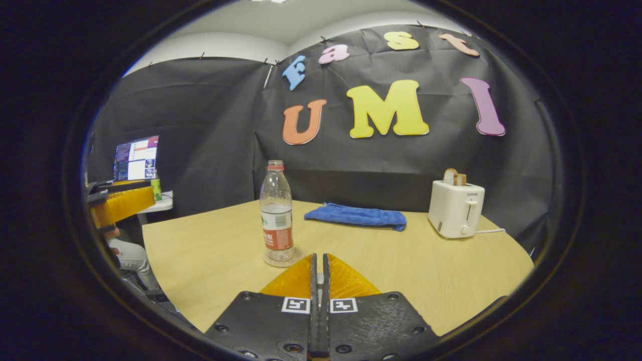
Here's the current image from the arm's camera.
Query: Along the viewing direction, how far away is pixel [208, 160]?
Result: 93.3 cm
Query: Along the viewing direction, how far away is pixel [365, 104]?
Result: 63.4 cm
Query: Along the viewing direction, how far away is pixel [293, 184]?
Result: 89.5 cm
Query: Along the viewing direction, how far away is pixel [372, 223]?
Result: 46.8 cm
